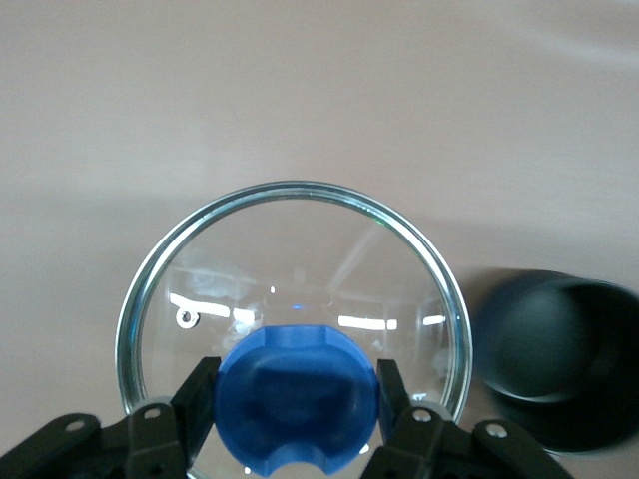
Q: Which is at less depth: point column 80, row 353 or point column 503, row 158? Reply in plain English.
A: Point column 503, row 158, I think.
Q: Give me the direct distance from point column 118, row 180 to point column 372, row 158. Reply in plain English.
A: About 30.5 cm apart.
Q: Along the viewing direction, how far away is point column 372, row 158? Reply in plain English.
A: About 43.3 cm.
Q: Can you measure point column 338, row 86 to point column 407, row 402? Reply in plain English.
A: About 38.1 cm, straight-line.
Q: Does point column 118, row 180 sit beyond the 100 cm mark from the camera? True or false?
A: False.
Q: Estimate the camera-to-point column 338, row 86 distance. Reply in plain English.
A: 42.9 cm.
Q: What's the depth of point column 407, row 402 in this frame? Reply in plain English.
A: It's about 12.3 cm away.
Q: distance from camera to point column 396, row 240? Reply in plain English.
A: Close to 41.4 cm.
